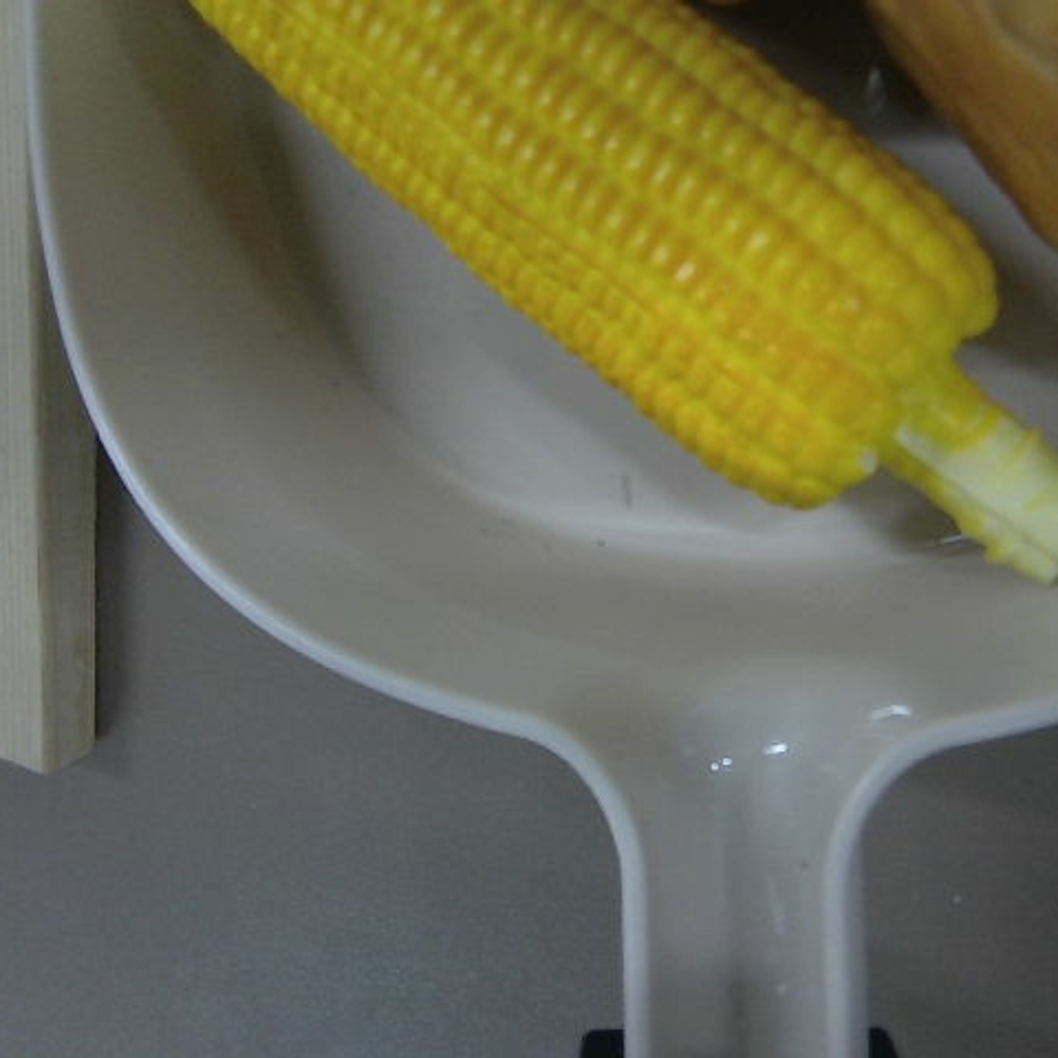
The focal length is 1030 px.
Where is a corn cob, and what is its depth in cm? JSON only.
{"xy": [752, 270], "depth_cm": 13.0}
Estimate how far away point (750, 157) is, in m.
0.131
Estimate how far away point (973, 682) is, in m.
0.126
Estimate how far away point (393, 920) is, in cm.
25.2
